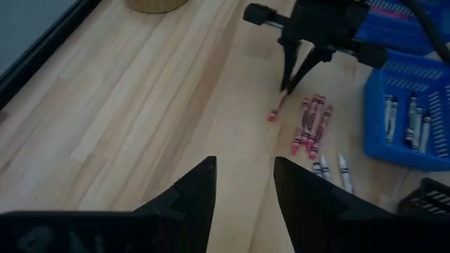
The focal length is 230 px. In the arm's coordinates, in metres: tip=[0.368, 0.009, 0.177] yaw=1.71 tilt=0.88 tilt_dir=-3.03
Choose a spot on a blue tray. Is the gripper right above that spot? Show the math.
Blue tray: pixel (411, 73)
Where the gripper would land: (229, 223)
Offset right in the picture ≈ 0.262 m
Offset up in the picture ≈ 0.195 m
Picture right, in the arm's axes = (cos(yaw), sin(yaw)) = (cos(1.71), sin(1.71)) = (-0.139, 0.990)
Picture up, in the arm's axes = (-sin(yaw), cos(yaw)) = (-0.990, -0.139)
Move = offset right · picture right + offset up · picture up = 0.262 · (-0.139, 0.990) + 0.195 · (-0.990, -0.139) = (-0.229, 0.232) m
Target = tip + move = (0.368, 0.009) + (-0.229, 0.232) = (0.139, 0.241) m
Distance to move = √((-0.229)² + 0.232²) = 0.326 m
Lined up (within 0.02 m)? 0.326 ≥ 0.02, so no
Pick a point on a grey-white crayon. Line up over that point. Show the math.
Grey-white crayon: pixel (342, 164)
Where the gripper would land: (229, 223)
Offset right in the picture ≈ 0.147 m
Offset up in the picture ≈ 0.071 m
Picture right, in the arm's axes = (cos(yaw), sin(yaw)) = (cos(1.71), sin(1.71)) = (-0.139, 0.990)
Picture up, in the arm's axes = (-sin(yaw), cos(yaw)) = (-0.990, -0.139)
Move = offset right · picture right + offset up · picture up = 0.147 · (-0.139, 0.990) + 0.071 · (-0.990, -0.139) = (-0.091, 0.136) m
Target = tip + move = (0.368, 0.009) + (-0.091, 0.136) = (0.277, 0.145) m
Distance to move = √((-0.091)² + 0.136²) = 0.164 m
Lined up already (within 0.02 m)? 0.164 ≥ 0.02, so no
